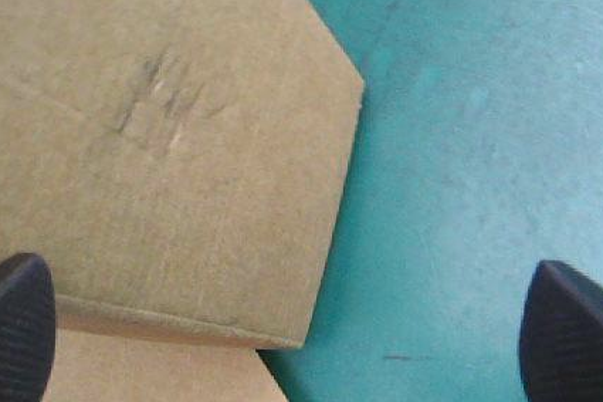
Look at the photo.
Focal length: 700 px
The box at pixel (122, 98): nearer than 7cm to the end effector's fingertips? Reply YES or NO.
YES.
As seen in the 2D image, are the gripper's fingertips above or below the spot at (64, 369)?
Above.
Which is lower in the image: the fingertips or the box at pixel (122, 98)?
The fingertips.
